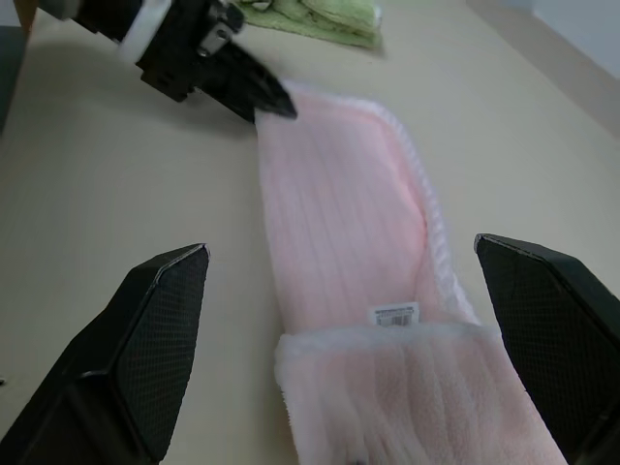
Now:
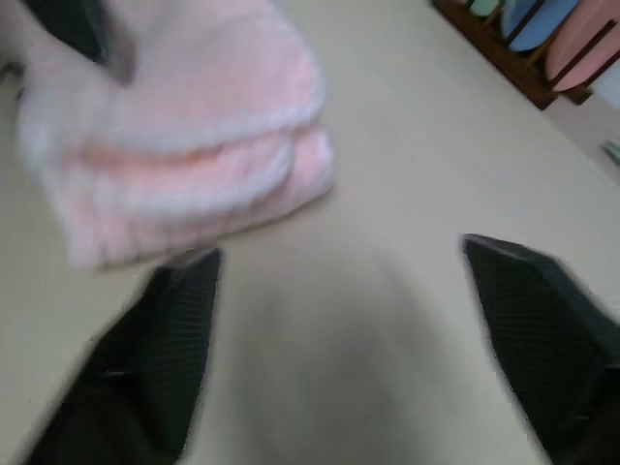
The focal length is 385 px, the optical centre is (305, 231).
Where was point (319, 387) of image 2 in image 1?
out of view
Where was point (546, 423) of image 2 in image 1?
on the gripper
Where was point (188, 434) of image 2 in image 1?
on the gripper
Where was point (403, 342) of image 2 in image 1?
out of view
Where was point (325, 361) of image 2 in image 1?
out of view
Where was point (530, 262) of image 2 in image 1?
on the gripper
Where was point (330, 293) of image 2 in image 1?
out of view
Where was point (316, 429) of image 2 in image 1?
out of view
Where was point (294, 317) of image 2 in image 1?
out of view
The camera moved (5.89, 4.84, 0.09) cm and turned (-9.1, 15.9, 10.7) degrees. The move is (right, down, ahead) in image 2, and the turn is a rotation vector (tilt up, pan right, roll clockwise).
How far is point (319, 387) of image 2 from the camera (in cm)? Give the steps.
In image 1: out of view, so can't triangulate
Estimated depth: about 14.9 cm
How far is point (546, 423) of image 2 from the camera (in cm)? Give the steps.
In image 1: it moves with the camera, so can't triangulate
Estimated depth: about 6.9 cm
